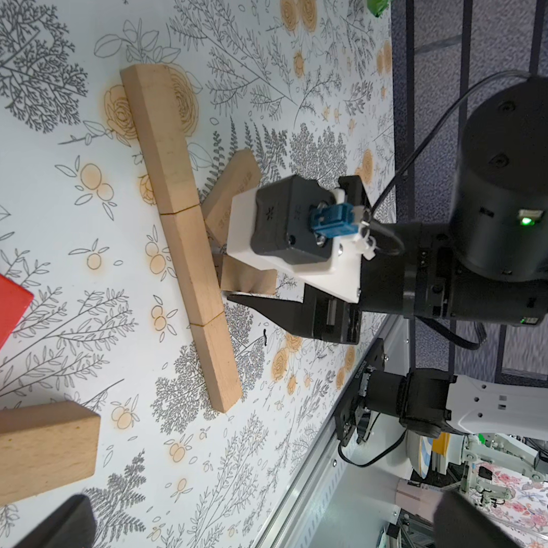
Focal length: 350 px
Exercise: find the lateral displacement from the fingertips to the white bracket at (x=338, y=264). -> 4.2 cm right
depth from camera for the white bracket at (x=338, y=264) -> 18.3 cm
Within 2.8 cm, is the end effector aimed at the blue plug at (x=327, y=222)? -> no
Before approaching the green light at (x=528, y=220), how far must I move horizontally and vertically to be lined up? -> 11.0 cm right, then 5.4 cm up
